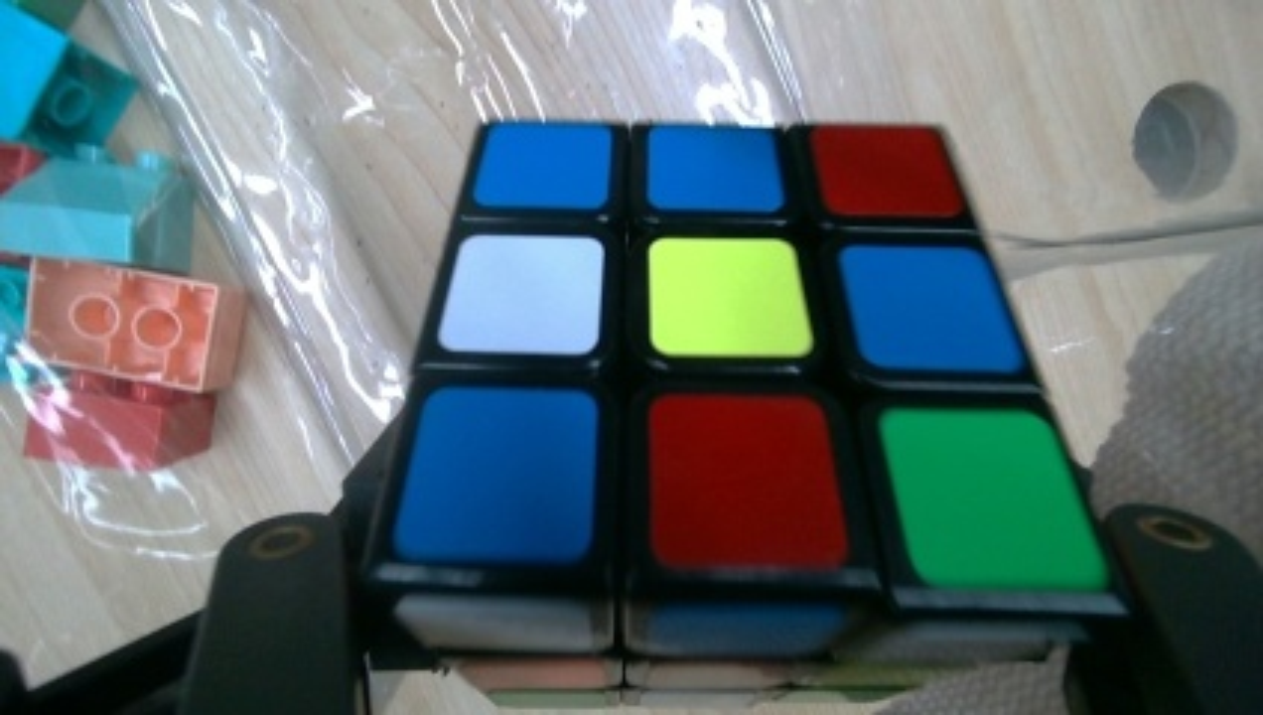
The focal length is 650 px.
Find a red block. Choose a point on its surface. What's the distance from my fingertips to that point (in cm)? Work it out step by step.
Where the fingertips would meet: pixel (682, 396), depth ≈ 11.2 cm
Red block: pixel (111, 424), depth ≈ 18.1 cm
Forward = object depth - fingertip depth = 18.1 - 11.2 = 6.9 cm
Right of the fingertips ≈ -15.4 cm
Down from the fingertips ≈ 1.2 cm
Total distance = √(forward² + right² + down²) = √(6.9² + (-15.4)² + 1.2²) = 16.9 cm
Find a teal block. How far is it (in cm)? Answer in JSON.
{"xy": [93, 210], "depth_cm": 17.2}
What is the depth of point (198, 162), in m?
0.20
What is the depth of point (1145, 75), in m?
0.26
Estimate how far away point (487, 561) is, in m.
0.06
